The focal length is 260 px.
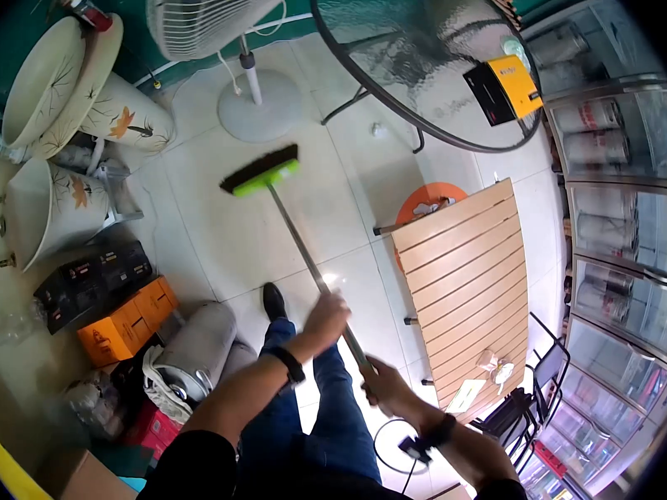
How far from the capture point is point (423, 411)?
0.329 meters

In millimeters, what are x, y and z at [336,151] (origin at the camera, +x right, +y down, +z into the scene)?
(18, -440, 1092)

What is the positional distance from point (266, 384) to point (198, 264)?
0.853m

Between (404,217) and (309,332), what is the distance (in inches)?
34.07

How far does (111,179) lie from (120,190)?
73 millimetres

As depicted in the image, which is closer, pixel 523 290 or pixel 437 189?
pixel 523 290

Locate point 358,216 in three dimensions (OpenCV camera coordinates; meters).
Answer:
(0.116, -0.151, 1.154)

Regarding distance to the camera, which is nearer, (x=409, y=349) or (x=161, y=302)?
(x=161, y=302)

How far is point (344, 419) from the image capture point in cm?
58.2

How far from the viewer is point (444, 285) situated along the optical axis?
0.813 meters

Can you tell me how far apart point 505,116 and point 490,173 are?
0.997m

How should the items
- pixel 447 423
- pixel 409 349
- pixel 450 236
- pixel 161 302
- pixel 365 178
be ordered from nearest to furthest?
pixel 447 423 → pixel 450 236 → pixel 161 302 → pixel 365 178 → pixel 409 349

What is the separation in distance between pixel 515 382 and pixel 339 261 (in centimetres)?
121.9

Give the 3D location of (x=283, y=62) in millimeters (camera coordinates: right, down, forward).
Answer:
(-220, -890, 955)

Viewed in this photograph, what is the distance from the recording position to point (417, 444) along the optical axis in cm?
32.5

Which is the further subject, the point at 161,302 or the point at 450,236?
the point at 161,302

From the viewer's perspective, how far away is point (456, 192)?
3.964 ft

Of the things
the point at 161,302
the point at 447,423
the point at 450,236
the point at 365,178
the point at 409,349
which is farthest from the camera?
the point at 409,349

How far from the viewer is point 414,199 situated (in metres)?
1.182

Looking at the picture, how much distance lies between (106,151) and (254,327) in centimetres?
108.7

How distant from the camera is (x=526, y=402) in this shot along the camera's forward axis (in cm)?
100.3

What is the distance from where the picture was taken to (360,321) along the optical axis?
1.235 m

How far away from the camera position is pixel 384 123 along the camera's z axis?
1.091 metres
